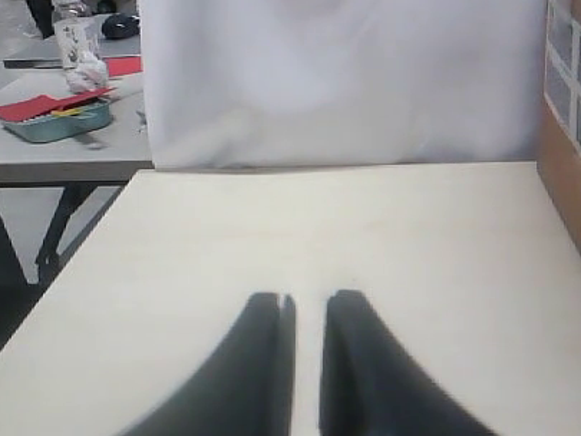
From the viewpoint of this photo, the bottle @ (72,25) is 39.3 inches away.
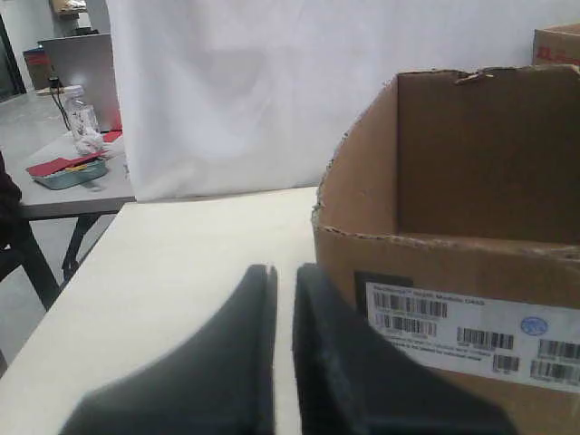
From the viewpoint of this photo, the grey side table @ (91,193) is 30.3 inches away.
